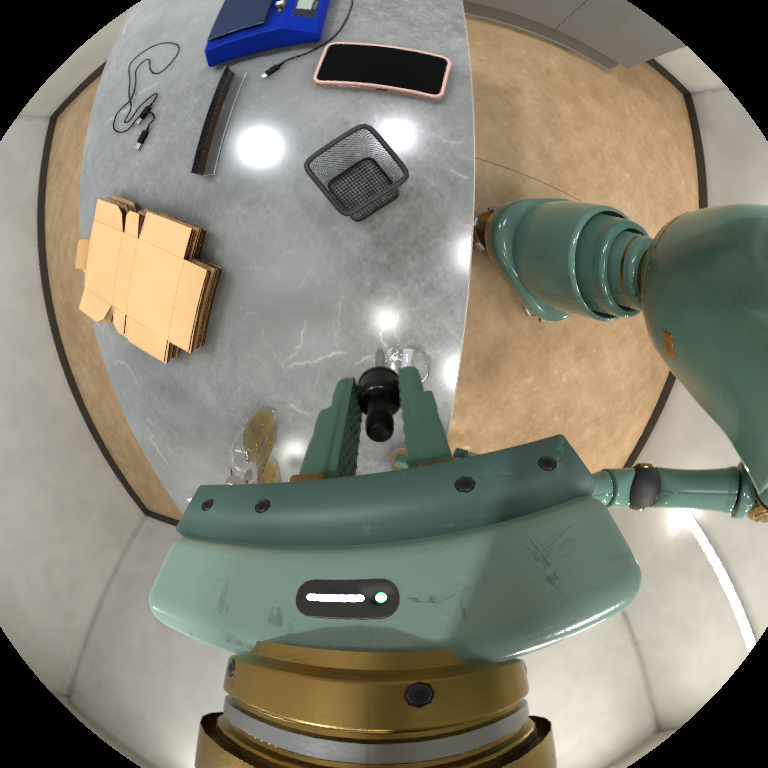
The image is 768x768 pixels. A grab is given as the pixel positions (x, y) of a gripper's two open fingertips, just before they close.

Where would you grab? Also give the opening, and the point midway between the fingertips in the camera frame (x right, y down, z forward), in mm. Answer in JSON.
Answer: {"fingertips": [[198, 129], [236, 104]], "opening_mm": 62, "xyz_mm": [-214, -343, 181]}

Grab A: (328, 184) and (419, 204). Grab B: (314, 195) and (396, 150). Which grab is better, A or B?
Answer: B

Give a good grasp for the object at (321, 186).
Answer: [[319, 203], [399, 151]]

